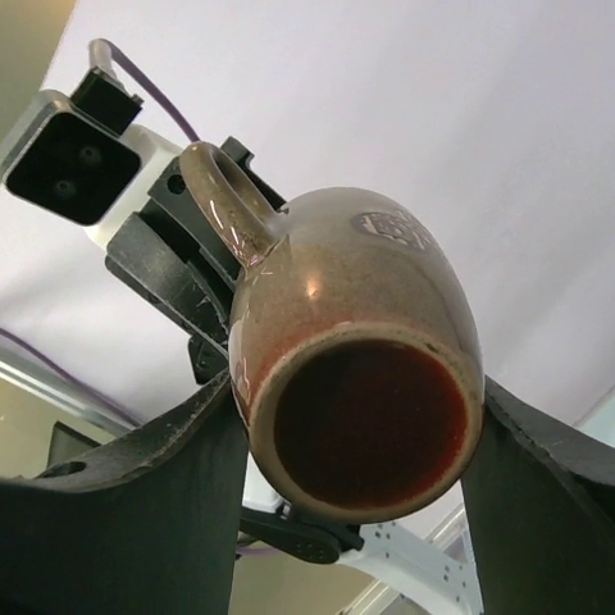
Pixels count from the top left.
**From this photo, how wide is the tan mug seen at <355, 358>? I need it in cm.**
5.0cm

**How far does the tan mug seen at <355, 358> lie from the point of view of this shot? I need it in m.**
0.087m

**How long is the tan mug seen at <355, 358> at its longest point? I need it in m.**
0.081m

